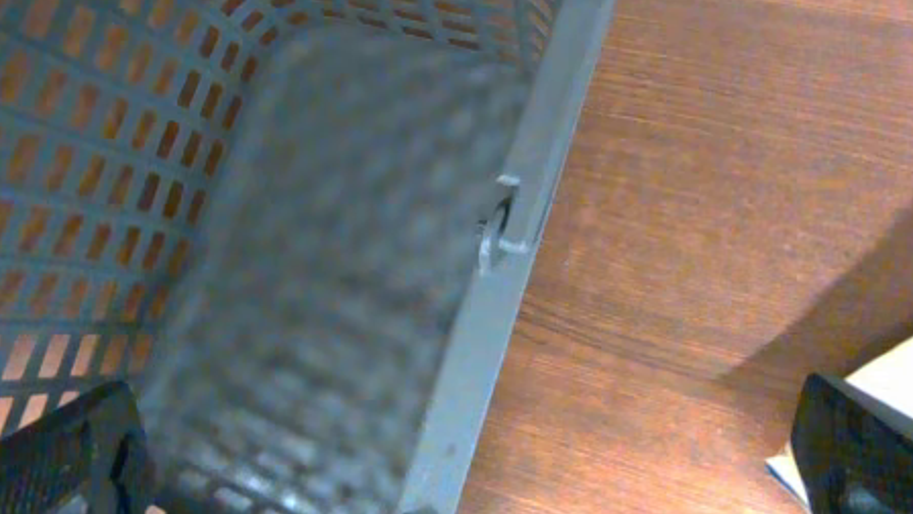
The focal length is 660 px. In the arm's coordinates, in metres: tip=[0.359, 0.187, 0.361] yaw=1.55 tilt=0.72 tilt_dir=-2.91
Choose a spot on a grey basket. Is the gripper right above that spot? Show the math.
Grey basket: at (215, 29)
Going straight down, the gripper lands at: (585, 358)
Offset right in the image: about -0.243 m
Offset up in the image: about 0.217 m
Image right, in the arm's axes = (cos(yaw), sin(yaw)) = (cos(1.55), sin(1.55)) = (0.021, 1.000)
Image up, in the arm's axes = (-sin(yaw), cos(yaw)) = (-1.000, 0.021)
Move = offset right * image right + offset up * image up = -0.243 * (0.021, 1.000) + 0.217 * (-1.000, 0.021) = (-0.222, -0.238) m
Goal = tip + move = (0.359, 0.187) + (-0.222, -0.238) = (0.137, -0.051) m
Distance to move = sqrt((-0.222)^2 + (-0.238)^2) = 0.325 m
Lined up (within 0.02 m)? 0.325 >= 0.02, so no
